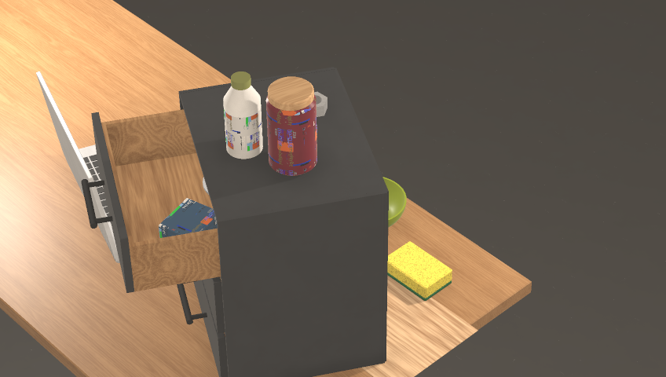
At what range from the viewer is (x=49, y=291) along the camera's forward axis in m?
2.89

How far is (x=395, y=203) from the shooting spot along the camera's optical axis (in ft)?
9.94

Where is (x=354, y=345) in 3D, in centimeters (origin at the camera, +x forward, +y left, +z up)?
(270.8, -3.5, -25.5)

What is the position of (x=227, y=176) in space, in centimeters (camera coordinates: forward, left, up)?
(254.7, 16.1, 1.9)

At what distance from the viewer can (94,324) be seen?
111.30 inches

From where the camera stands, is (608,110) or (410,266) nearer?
(410,266)

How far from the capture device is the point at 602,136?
4551mm

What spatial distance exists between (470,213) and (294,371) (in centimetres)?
167.5

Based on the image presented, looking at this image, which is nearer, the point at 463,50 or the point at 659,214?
the point at 659,214

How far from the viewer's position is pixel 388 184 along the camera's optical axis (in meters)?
3.04

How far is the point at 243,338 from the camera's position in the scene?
2634 mm

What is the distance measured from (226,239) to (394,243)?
551 millimetres

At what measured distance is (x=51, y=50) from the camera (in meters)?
3.43

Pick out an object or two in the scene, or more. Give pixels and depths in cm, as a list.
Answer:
- bottle (243, 118): 252.6 cm
- jar (291, 126): 247.5 cm

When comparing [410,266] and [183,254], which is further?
[410,266]

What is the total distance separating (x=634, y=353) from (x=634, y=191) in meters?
0.59

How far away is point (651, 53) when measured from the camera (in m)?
4.84

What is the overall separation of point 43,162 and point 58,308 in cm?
40.1
